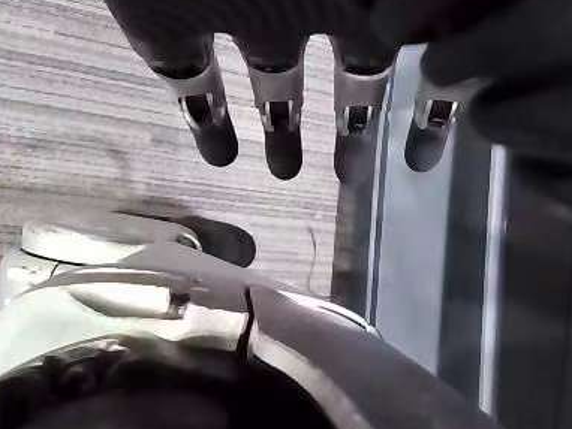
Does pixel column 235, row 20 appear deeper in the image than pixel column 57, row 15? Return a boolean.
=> False
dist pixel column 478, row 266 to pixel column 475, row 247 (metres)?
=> Approximately 0.026 m
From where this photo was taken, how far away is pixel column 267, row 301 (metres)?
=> Approximately 0.127 m
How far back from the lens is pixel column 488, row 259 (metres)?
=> Approximately 0.574 m
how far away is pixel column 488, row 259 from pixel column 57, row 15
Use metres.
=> Approximately 0.580 m
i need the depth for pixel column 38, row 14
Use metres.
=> Approximately 0.565 m
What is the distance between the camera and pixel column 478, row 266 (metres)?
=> Approximately 0.570 m
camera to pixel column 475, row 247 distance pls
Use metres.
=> Approximately 0.569 m
